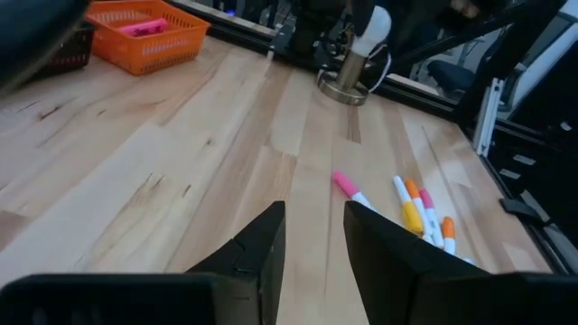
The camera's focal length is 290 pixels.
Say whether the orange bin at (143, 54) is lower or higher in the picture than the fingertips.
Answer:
higher
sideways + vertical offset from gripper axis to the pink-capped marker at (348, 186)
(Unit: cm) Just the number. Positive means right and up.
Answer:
[5.3, -7.9]
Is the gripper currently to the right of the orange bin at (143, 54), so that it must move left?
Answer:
yep
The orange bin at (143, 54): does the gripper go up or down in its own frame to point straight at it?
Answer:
up
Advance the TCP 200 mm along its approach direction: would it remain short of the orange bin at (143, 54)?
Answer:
yep
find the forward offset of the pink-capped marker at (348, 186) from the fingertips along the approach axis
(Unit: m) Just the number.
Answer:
0.204
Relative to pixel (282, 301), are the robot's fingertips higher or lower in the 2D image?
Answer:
higher
